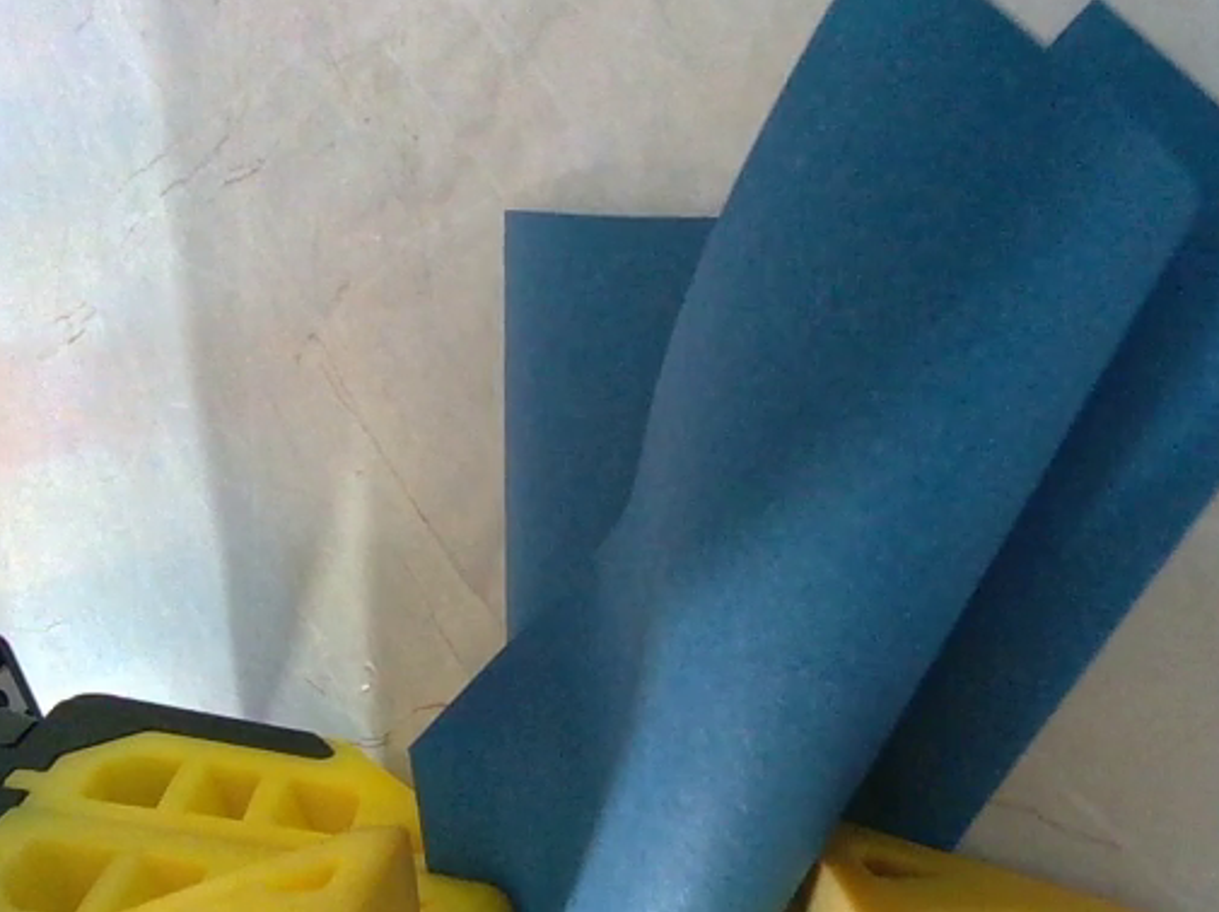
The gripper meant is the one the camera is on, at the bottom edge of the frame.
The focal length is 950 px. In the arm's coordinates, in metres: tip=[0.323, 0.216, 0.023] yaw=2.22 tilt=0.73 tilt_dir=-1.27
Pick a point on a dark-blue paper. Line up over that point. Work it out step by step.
Dark-blue paper: at (891, 425)
Going straight down, the gripper lands at: (610, 868)
Offset right in the image: about 0.026 m
Offset up in the image: about 0.046 m
Image right, in the arm's axes = (cos(yaw), sin(yaw)) = (cos(2.22), sin(2.22)) = (-0.605, 0.797)
Image up, in the arm's axes = (-sin(yaw), cos(yaw)) = (-0.797, -0.605)
Move = offset right * image right + offset up * image up = 0.026 * (-0.605, 0.797) + 0.046 * (-0.797, -0.605) = (-0.052, -0.007) m
Goal = tip + move = (0.323, 0.216) + (-0.052, -0.007) = (0.271, 0.209) m
Length of the move = sqrt((-0.052)^2 + (-0.007)^2) = 0.052 m
Lined up to begin with (within 0.02 m)? 0.052 >= 0.02, so no
